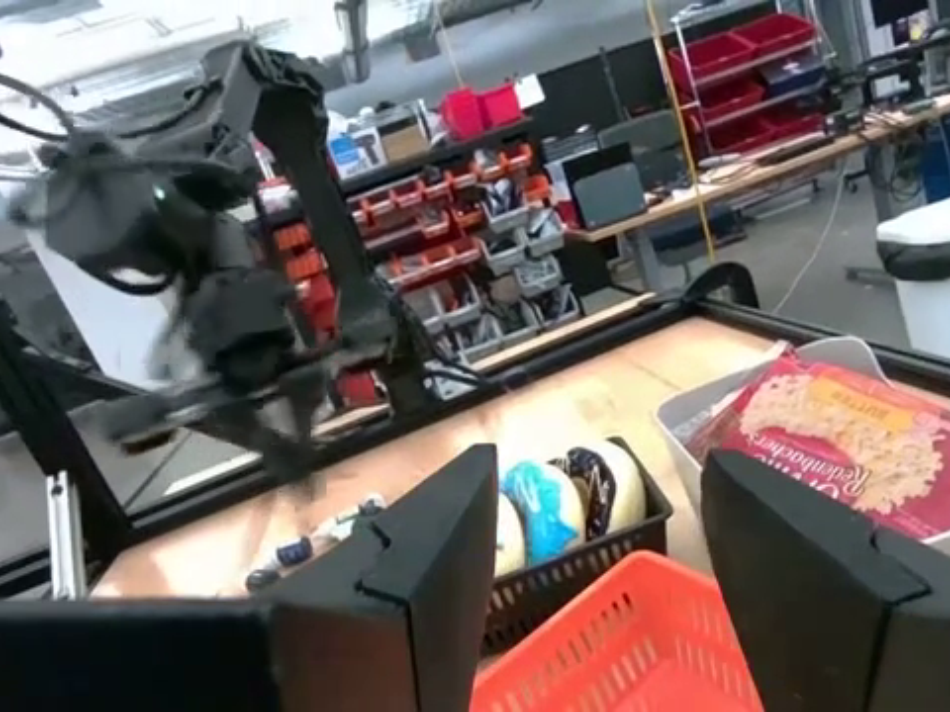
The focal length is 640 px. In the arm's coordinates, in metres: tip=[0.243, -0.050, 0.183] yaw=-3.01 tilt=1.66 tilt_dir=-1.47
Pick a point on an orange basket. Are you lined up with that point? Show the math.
Orange basket: at (636, 651)
Spot straight below the gripper: below the image
Gap right in the image: about -0.020 m
Gap up in the image: about 0.146 m
Image right, in the arm's axes = (cos(yaw), sin(yaw)) = (cos(-3.01), sin(-3.01)) = (-0.991, -0.131)
Image up, in the arm's axes = (-sin(yaw), cos(yaw)) = (0.131, -0.991)
Move = gap right * image right + gap up * image up = -0.020 * (-0.991, -0.131) + 0.146 * (0.131, -0.991) = (0.039, -0.142) m
New position = tip + move = (0.243, -0.050) + (0.039, -0.142) = (0.282, -0.192) m
Length of the move = sqrt(0.039^2 + (-0.142)^2) = 0.147 m
Lined up (within 0.02 m)? 0.147 >= 0.02, so no
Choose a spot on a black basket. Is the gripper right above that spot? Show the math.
Black basket: at (535, 590)
Spot straight below the gripper: below the image
Gap right in the image: about -0.062 m
Gap up in the image: about 0.187 m
Image right, in the arm's axes = (cos(yaw), sin(yaw)) = (cos(-3.01), sin(-3.01)) = (-0.991, -0.131)
Image up, in the arm's axes = (-sin(yaw), cos(yaw)) = (0.131, -0.991)
Move = gap right * image right + gap up * image up = -0.062 * (-0.991, -0.131) + 0.187 * (0.131, -0.991) = (0.086, -0.177) m
New position = tip + move = (0.243, -0.050) + (0.086, -0.177) = (0.329, -0.227) m
Length of the move = sqrt(0.086^2 + (-0.177)^2) = 0.197 m
Lined up (within 0.02 m)? 0.197 >= 0.02, so no
